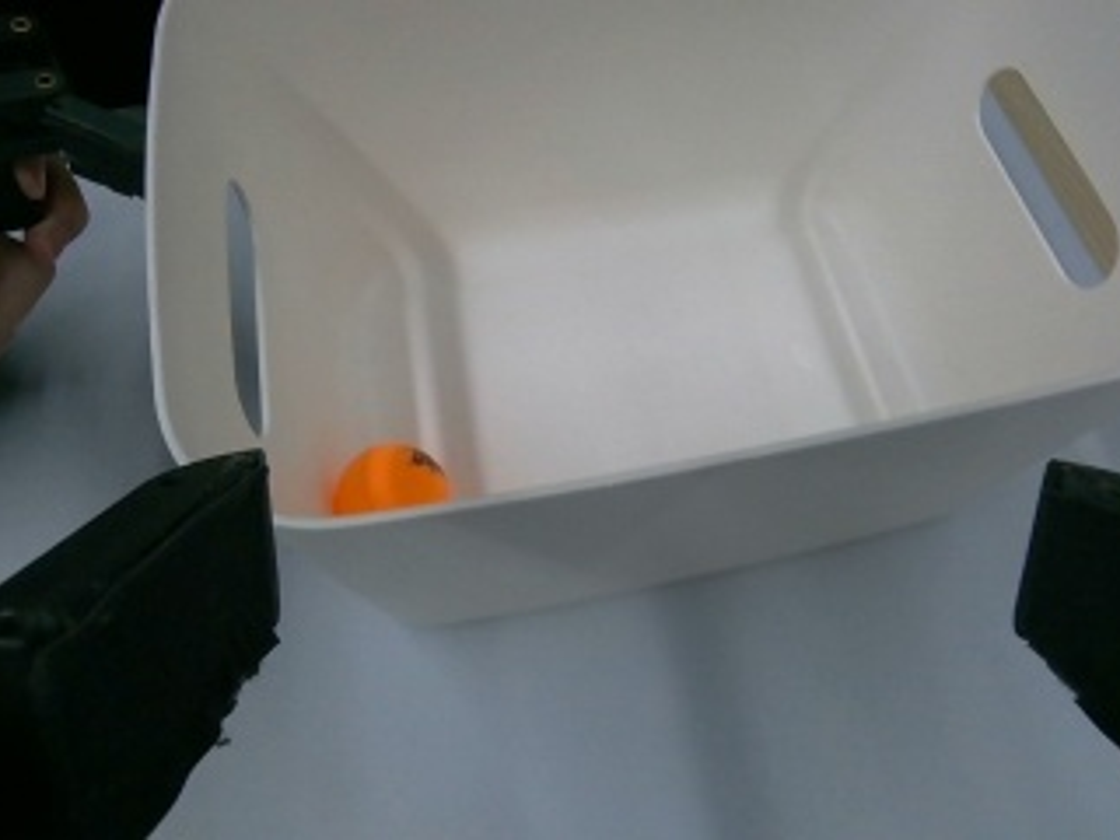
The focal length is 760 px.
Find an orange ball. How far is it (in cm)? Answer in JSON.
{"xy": [393, 477], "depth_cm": 24.6}
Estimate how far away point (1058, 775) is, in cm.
26.9
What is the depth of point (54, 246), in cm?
25.0
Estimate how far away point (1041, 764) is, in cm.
27.0
